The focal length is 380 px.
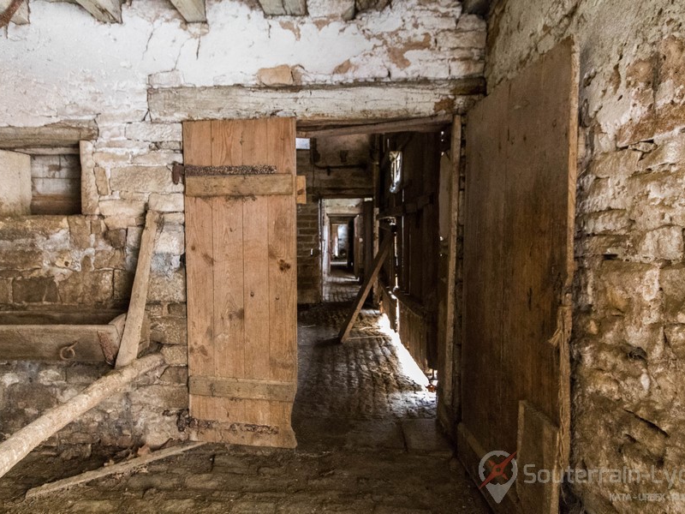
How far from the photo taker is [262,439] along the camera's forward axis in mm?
2626

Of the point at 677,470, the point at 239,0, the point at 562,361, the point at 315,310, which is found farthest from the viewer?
the point at 315,310

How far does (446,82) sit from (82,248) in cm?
273

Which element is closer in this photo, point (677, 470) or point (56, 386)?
point (677, 470)

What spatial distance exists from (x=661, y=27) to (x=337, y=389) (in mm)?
3335

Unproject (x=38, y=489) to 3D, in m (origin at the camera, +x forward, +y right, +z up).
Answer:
(2.16, -1.81, -1.38)

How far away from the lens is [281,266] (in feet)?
8.30

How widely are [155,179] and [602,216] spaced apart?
2539mm

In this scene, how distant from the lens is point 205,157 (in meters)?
2.51

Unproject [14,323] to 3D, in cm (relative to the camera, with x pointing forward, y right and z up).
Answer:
(238, -217, -44)

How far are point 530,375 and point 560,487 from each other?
17.7 inches

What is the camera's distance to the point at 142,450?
2.52 metres

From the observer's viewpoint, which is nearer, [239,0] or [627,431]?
[627,431]

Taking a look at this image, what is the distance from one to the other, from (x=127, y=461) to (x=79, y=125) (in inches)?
89.9

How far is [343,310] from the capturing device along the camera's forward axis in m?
7.44

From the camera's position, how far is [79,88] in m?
2.48

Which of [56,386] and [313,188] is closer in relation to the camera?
[56,386]

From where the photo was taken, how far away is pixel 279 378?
8.44 ft

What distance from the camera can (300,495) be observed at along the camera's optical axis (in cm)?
220

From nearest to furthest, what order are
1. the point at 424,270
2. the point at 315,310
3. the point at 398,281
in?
the point at 424,270
the point at 398,281
the point at 315,310

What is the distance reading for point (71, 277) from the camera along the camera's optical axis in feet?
8.40

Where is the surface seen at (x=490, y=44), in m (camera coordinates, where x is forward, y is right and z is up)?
(2.43, 0.93, 1.35)

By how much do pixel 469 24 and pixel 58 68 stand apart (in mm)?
2765
